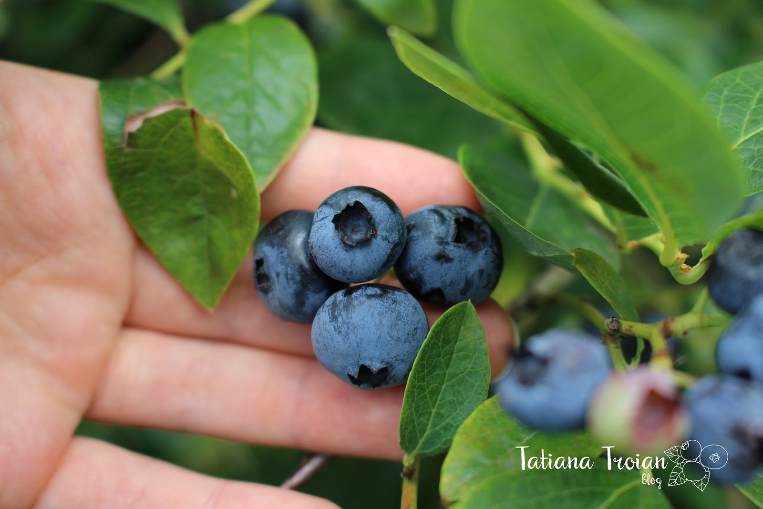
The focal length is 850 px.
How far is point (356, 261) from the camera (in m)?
0.136
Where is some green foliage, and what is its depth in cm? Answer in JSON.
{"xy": [194, 184], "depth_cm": 15.6}
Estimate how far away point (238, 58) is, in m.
0.167
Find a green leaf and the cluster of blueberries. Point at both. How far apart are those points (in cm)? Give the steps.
Green leaf: pixel (509, 116), depth ≈ 13.0 cm
Cluster of blueberries: pixel (364, 255), depth ≈ 13.6 cm
Offset across the image ≈ 3.1 cm
Depth offset = 13.6 - 13.0 = 0.6 cm
Distance = √(offset across the image² + depth offset²) = √(3.1² + 0.6²) = 3.2 cm
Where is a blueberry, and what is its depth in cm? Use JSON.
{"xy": [370, 334], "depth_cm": 13.4}
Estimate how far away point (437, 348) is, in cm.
13.1
